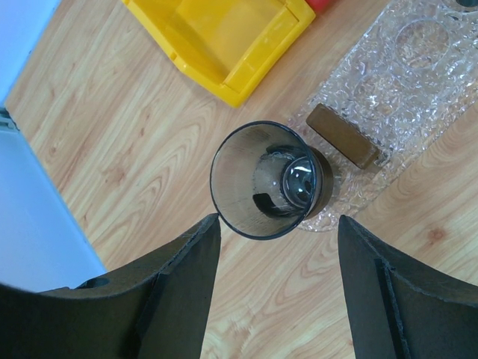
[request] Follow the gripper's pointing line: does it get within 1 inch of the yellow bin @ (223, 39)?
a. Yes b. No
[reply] b
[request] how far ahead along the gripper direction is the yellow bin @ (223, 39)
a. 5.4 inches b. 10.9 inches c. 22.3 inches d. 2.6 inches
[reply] b
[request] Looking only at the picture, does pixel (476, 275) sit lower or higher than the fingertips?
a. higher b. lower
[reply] b
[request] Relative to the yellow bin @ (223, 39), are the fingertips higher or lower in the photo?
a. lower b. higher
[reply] a
